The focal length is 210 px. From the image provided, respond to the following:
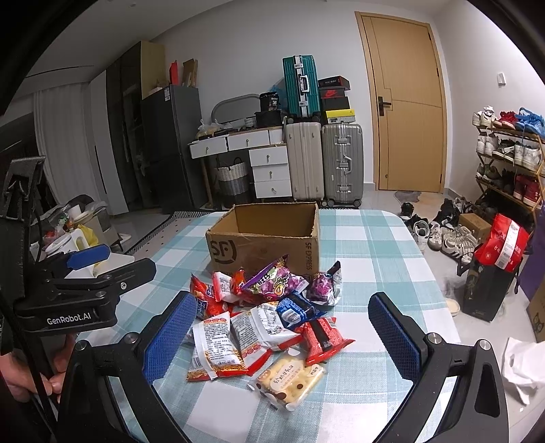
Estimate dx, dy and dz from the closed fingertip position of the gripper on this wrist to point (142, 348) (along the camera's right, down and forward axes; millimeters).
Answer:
(-53, 5, -71)

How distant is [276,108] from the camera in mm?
1599

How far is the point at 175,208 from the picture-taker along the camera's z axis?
2.198 metres

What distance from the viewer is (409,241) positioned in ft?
1.467

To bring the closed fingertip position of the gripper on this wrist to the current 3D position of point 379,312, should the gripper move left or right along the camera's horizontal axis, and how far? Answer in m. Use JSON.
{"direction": "right", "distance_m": 0.048}

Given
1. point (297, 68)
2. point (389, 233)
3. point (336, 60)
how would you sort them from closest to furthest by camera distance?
1. point (389, 233)
2. point (297, 68)
3. point (336, 60)

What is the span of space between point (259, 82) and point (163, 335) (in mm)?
2391

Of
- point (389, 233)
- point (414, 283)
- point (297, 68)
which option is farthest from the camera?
point (297, 68)

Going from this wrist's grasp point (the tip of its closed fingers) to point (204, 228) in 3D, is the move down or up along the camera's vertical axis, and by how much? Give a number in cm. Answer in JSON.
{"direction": "up", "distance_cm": 6.3}

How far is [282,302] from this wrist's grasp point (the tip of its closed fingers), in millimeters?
188

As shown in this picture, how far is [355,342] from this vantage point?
0.251 metres

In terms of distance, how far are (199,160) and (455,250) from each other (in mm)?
2435

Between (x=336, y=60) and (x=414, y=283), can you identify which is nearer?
(x=414, y=283)

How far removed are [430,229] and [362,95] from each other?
4.971 feet

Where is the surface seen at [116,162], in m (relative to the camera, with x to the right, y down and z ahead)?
(-2.259, -1.019, 2.065)

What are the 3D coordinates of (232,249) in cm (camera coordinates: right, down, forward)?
(-8.5, 2.3, 35.8)

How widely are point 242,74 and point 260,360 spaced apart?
248.1 centimetres

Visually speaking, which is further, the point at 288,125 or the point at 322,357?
the point at 288,125

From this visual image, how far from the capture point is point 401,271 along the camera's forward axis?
0.361 meters

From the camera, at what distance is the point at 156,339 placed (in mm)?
66

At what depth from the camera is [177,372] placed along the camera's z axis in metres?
0.223

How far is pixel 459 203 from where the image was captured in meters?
1.349

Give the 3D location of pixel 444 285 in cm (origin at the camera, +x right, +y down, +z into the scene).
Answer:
(84.9, 25.1, 82.9)

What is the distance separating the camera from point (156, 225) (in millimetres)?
1971

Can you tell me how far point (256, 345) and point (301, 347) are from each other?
2.41 inches

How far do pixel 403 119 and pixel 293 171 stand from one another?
1369 mm

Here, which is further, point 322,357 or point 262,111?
point 262,111
